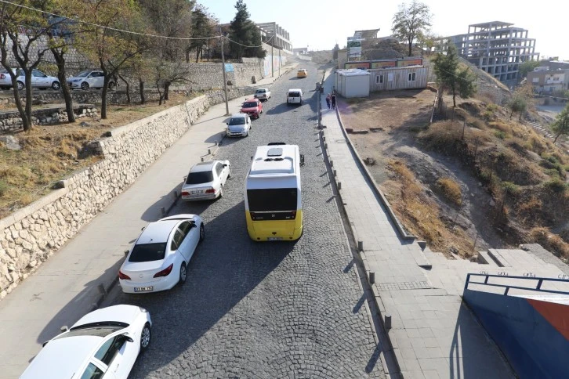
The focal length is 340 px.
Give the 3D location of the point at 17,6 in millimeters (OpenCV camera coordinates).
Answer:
(-10761, -7380, 13766)

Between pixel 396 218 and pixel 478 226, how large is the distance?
8553 mm

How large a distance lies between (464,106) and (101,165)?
105ft

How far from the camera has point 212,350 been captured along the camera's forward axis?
7668 millimetres

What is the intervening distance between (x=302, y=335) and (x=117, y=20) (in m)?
21.6

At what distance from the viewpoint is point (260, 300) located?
914 cm

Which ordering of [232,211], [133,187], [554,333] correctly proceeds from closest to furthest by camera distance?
[554,333], [232,211], [133,187]

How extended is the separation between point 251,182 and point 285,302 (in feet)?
12.7

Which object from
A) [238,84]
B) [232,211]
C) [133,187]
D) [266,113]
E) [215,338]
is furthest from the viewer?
[238,84]

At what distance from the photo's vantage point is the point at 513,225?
19078 mm

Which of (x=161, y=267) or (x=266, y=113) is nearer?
(x=161, y=267)

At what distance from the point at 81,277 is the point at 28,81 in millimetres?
11465

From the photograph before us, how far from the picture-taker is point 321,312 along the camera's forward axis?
8617mm

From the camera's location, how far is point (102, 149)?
16.0 meters

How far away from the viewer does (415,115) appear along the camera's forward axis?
30266mm

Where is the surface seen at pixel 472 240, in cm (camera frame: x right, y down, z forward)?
(958, 258, 1742)

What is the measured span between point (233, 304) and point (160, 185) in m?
10.4

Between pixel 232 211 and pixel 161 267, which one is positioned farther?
pixel 232 211

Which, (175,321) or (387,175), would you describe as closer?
(175,321)

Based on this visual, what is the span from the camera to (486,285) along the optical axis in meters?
9.09

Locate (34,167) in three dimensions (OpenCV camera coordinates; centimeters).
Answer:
(-1010, -87, 1377)

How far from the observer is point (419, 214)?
16.4 metres

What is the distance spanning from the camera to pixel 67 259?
11.5 meters
